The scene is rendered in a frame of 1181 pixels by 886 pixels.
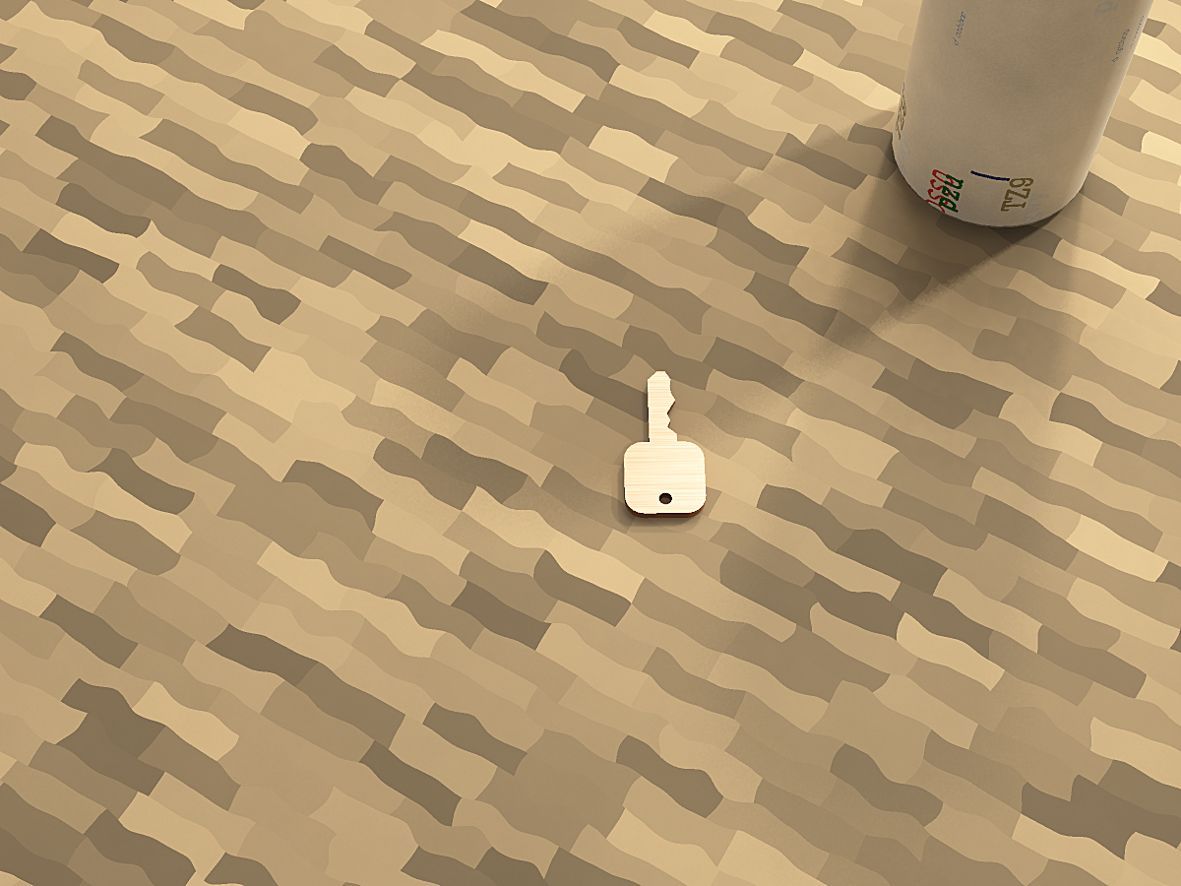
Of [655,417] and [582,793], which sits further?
[655,417]

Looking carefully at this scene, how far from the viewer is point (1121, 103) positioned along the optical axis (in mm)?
639

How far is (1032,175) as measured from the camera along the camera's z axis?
58.5 centimetres

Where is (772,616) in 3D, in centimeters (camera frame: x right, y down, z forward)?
(5.3, 5.1, 54.7)

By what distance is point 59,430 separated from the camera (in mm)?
577

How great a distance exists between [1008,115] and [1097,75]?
2.8 cm

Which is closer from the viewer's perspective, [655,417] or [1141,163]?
[655,417]

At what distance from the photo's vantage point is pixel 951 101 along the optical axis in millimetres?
569

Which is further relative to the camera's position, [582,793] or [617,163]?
[617,163]

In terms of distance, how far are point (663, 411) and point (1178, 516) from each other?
0.16 metres

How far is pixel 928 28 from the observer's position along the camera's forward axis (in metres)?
0.56

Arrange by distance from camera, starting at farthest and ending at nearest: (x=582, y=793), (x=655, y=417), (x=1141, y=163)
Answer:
(x=1141, y=163), (x=655, y=417), (x=582, y=793)

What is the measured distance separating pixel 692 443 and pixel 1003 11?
156 mm

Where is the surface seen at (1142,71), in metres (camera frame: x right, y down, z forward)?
(0.192, -0.129, 0.646)

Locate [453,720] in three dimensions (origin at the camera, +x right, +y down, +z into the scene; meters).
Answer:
(-0.039, 0.079, 0.531)

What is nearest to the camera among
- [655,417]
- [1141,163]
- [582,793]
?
[582,793]

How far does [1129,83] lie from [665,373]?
7.95 inches

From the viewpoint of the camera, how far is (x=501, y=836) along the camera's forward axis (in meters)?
0.52

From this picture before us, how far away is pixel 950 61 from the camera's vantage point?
0.56 metres

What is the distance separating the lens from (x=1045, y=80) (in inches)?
21.43

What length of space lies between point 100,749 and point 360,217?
195 mm

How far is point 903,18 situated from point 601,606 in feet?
0.82

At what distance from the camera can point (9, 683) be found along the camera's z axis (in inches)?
21.13
